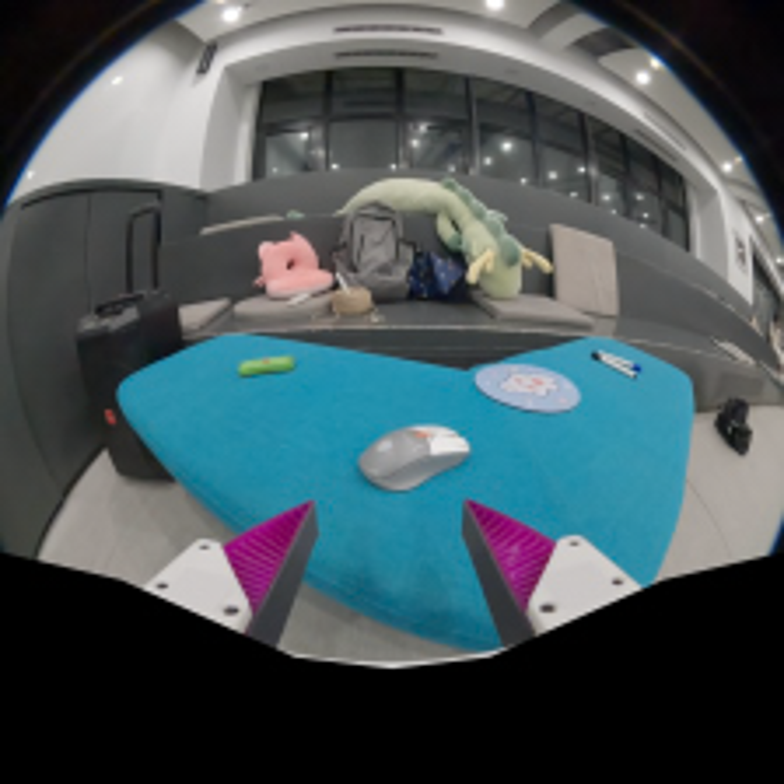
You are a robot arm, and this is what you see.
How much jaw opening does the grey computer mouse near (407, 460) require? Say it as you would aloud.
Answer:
fifty-six millimetres
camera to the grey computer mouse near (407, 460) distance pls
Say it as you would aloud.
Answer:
three hundred four millimetres
